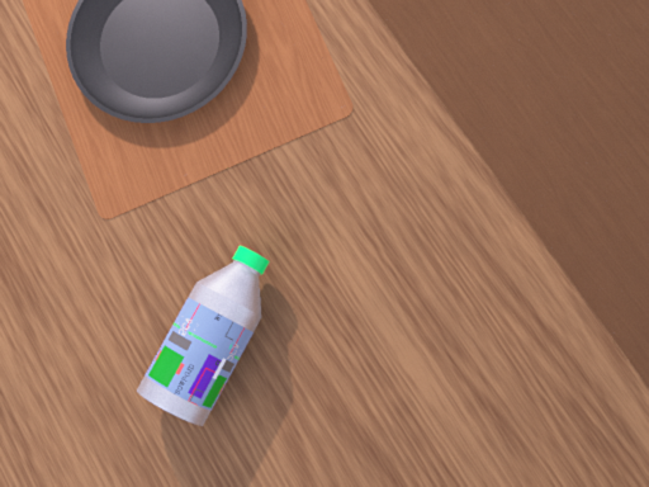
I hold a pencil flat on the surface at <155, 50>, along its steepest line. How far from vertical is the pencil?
90°.
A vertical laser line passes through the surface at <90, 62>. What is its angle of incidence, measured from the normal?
23°.
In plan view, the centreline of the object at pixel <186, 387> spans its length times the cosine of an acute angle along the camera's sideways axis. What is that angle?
62°.
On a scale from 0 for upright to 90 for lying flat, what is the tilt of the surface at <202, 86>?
68°.
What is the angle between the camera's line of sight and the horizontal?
76°.
